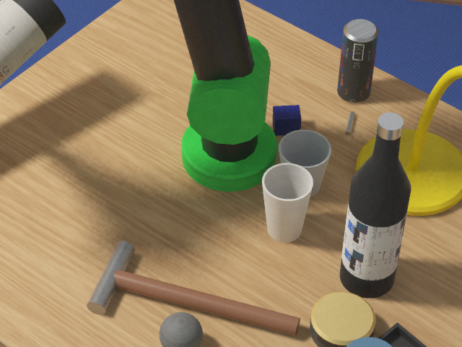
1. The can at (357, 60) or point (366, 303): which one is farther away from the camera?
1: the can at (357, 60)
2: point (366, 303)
1
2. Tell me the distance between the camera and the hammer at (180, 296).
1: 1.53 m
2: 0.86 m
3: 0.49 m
1
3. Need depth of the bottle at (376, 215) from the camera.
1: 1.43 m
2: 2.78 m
1
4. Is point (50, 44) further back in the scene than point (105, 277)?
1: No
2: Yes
2
